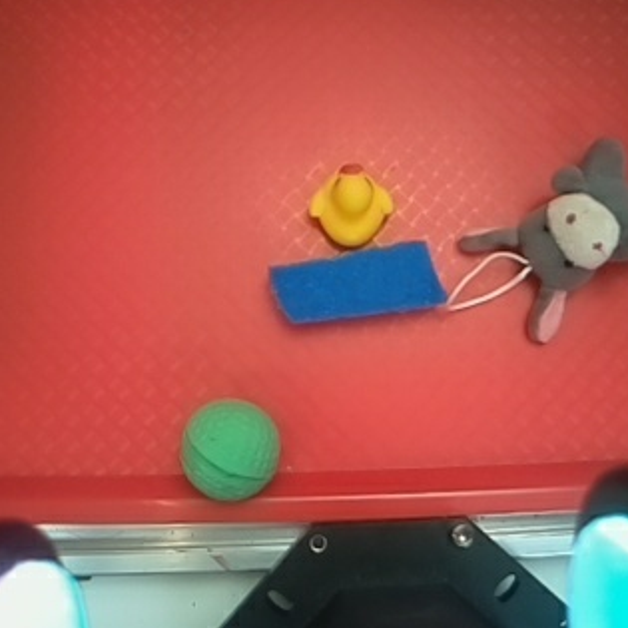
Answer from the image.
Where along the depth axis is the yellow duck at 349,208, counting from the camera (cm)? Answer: 28.6 centimetres
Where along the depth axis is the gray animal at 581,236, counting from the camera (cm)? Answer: 26.7 centimetres
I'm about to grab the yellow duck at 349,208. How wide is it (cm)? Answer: 3.1 centimetres
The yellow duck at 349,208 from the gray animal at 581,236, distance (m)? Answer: 0.097 metres
